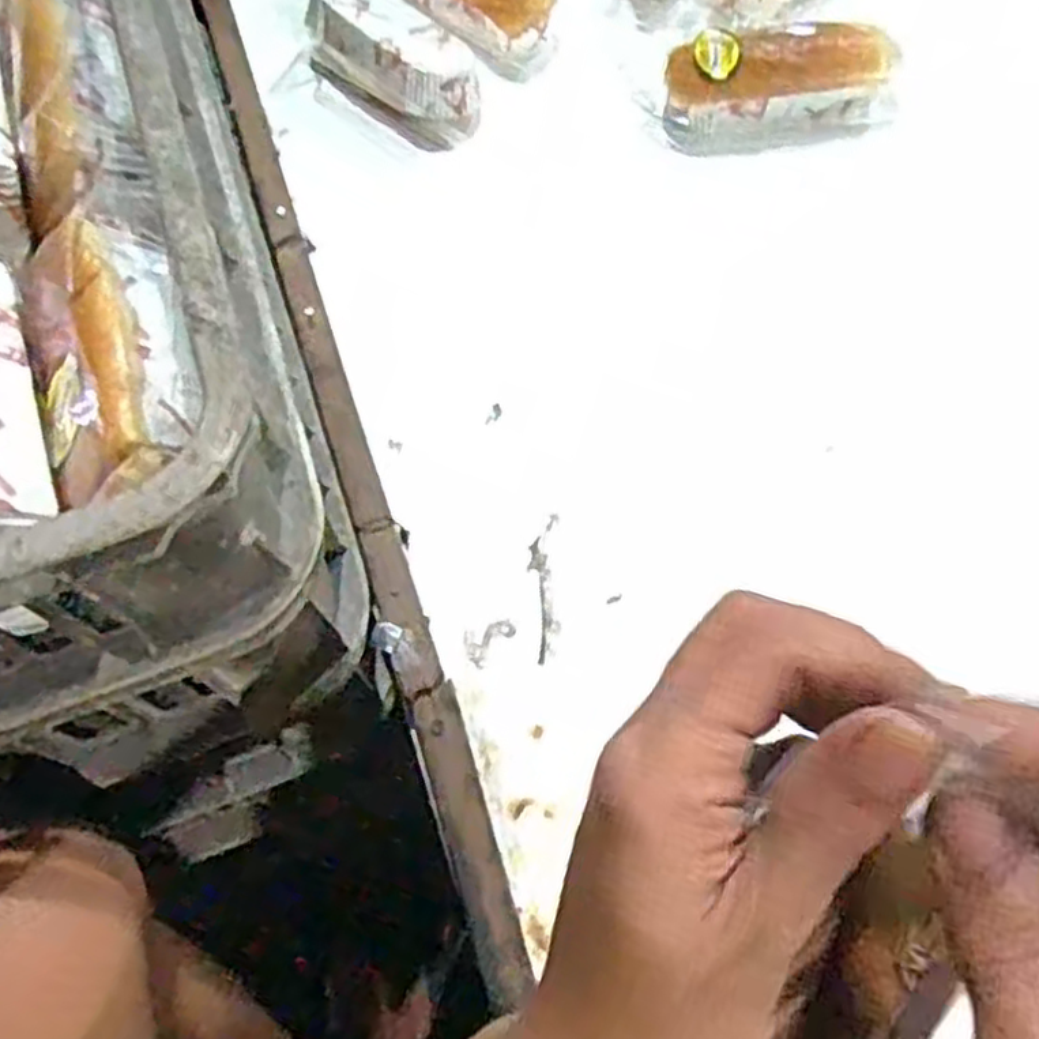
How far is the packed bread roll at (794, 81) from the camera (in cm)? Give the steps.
Endpoints: (662, 97), (896, 76)
Physical size ≈ 14.9 cm
Apparent size = √((896 - 662)² + (97 - 76)²) = 235 px
Focal length ≈ 940 px
Distance from the camera = focal length × physical size / apparent size = 940 × 14.9 / 235 = 59.6 cm
